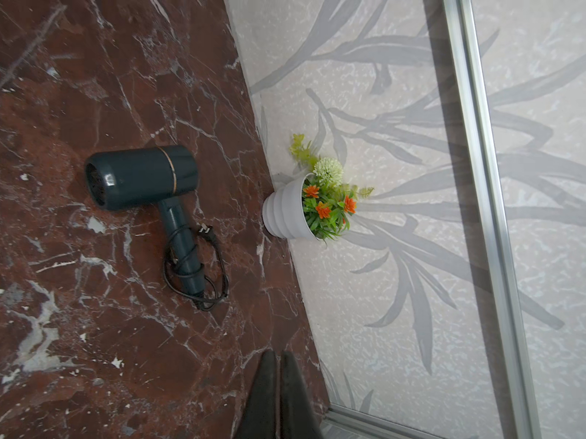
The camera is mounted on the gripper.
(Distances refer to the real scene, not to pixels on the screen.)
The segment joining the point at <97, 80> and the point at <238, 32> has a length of 15 inches.
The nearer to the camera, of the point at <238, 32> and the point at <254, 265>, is the point at <254, 265>.
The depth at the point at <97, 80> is 12 inches.
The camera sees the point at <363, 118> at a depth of 19 inches.
